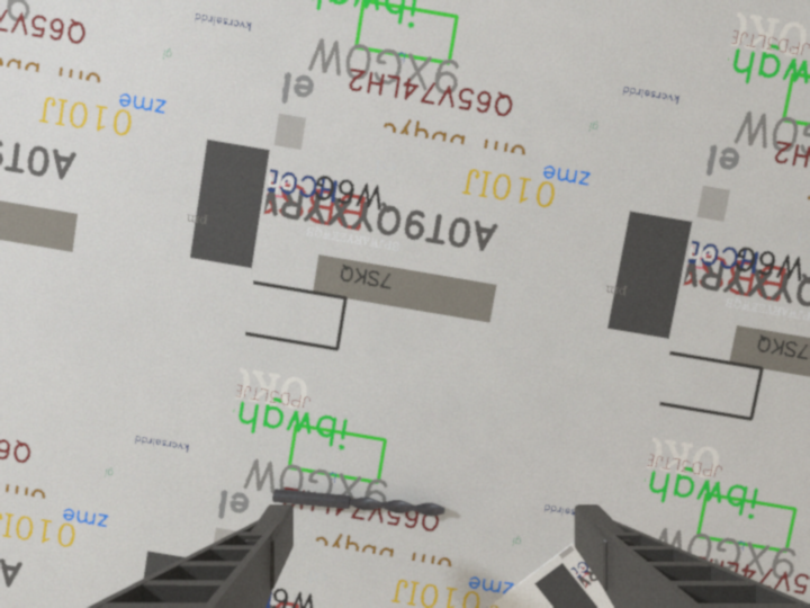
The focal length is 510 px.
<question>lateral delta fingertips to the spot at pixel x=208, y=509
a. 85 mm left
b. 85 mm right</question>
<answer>a. 85 mm left</answer>
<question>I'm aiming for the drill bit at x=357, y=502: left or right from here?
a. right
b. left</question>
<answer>b. left</answer>
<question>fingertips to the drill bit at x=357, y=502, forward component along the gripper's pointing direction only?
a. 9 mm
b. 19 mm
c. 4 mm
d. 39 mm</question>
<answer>d. 39 mm</answer>
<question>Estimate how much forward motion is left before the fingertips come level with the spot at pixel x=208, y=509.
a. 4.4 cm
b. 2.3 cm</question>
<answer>a. 4.4 cm</answer>
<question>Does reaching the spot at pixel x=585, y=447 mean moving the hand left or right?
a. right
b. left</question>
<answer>a. right</answer>
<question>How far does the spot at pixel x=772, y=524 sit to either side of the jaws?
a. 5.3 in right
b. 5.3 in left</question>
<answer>a. 5.3 in right</answer>
